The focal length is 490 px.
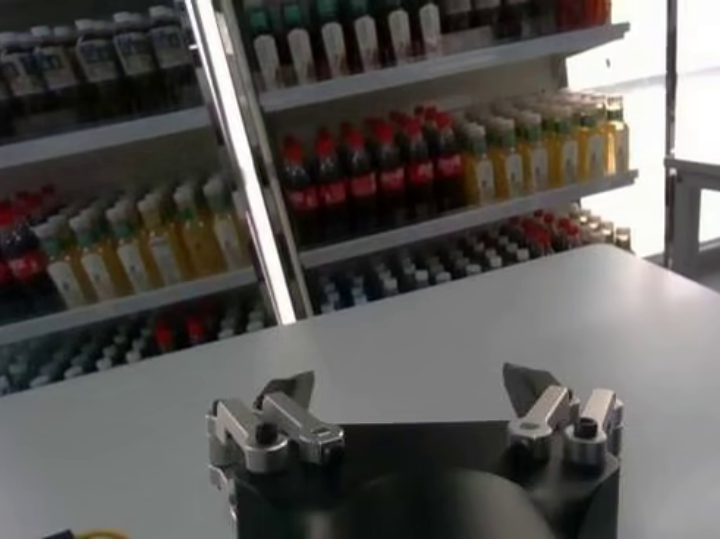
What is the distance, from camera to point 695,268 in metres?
1.082

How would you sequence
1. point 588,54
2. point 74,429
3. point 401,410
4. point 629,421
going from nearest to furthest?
point 629,421 → point 401,410 → point 74,429 → point 588,54

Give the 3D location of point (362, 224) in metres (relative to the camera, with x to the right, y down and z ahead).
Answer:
(0.009, -0.106, 1.167)

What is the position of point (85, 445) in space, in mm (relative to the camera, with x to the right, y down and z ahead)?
(-262, 169, 482)

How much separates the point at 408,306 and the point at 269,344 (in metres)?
0.176

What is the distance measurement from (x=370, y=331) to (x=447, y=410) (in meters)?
0.176

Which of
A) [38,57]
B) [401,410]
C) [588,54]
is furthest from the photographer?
[588,54]

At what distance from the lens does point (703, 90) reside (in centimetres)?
183.9

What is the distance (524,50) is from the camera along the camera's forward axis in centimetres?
108.4

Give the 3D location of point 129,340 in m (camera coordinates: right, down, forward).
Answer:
(-0.598, 0.186, 1.312)

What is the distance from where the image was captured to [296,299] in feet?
3.770

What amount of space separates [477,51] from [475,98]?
0.392 metres

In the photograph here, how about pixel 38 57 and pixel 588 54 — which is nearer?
pixel 38 57

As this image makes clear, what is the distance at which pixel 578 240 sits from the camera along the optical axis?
1.201 m

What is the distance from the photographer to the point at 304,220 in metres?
1.138

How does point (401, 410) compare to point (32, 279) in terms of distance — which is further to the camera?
point (32, 279)

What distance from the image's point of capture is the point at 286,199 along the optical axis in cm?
113.2

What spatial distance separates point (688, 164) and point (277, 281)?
90.8 cm

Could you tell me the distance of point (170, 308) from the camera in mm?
1319

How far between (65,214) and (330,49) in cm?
70.3

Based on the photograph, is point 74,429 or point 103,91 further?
point 103,91

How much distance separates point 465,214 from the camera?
1.155m

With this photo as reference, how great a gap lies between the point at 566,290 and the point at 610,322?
0.287ft
